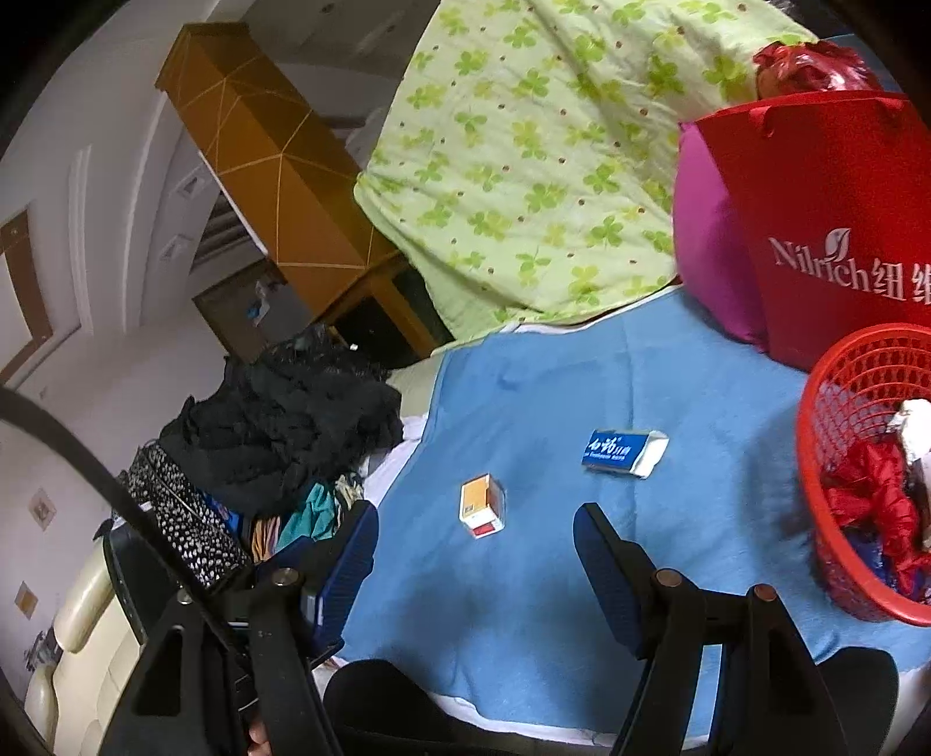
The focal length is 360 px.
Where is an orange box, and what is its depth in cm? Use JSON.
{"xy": [482, 505], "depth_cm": 46.4}
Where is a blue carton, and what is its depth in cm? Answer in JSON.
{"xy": [624, 452], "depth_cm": 38.1}
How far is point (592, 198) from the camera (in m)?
0.877
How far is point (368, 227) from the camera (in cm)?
117.5
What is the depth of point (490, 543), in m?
0.460
